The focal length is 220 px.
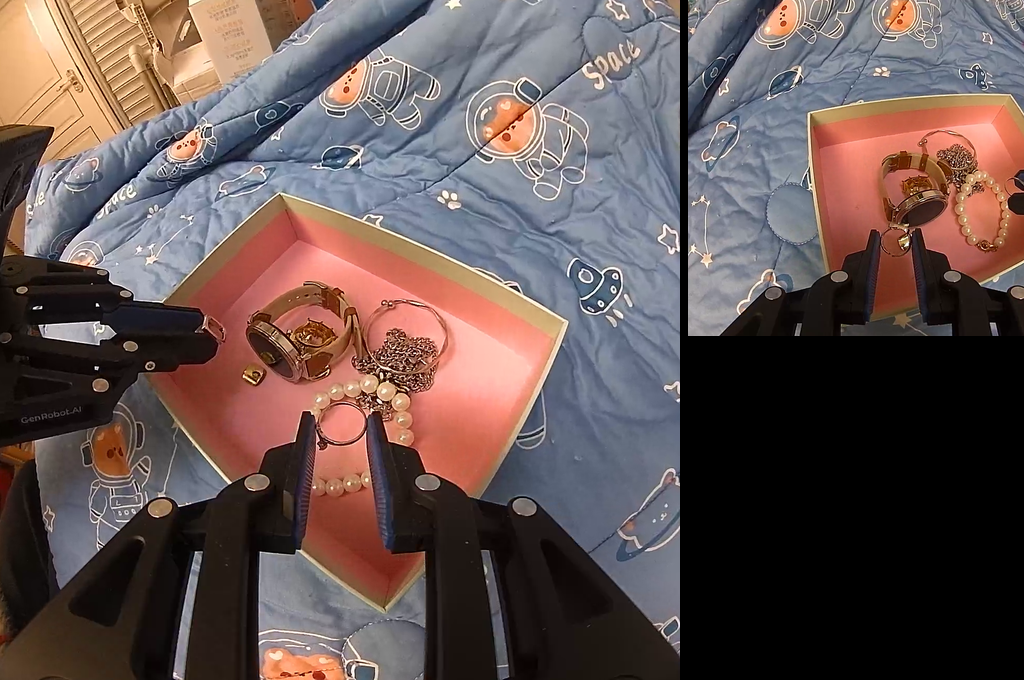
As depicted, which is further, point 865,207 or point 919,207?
point 865,207

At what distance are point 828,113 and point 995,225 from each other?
0.570 ft

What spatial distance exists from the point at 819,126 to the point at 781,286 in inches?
5.22

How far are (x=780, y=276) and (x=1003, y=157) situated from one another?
24.2 cm

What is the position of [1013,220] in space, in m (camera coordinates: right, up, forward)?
(0.144, -0.048, 0.161)

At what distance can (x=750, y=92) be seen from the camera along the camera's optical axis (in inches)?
9.18

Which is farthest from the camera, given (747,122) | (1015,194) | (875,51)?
(875,51)

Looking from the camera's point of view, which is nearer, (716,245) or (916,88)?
(716,245)

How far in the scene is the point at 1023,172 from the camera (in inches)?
4.93

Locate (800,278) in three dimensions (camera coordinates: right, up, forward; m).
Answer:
(-0.046, -0.082, 0.150)

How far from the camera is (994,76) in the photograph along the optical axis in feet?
0.856

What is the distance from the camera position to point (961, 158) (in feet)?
0.621

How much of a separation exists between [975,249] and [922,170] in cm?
8.4

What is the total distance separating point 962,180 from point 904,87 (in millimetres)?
130

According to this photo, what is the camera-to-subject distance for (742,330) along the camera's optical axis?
4.9cm

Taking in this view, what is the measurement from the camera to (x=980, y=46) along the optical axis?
0.264 metres

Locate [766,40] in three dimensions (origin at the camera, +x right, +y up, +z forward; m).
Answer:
(-0.107, 0.141, 0.202)

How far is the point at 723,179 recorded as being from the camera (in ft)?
0.621

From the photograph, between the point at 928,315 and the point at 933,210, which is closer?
the point at 928,315

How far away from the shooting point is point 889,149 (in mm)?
202

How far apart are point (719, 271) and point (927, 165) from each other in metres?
0.204

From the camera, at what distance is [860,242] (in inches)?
6.41

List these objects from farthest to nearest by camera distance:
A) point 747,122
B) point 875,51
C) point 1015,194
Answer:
point 875,51
point 747,122
point 1015,194
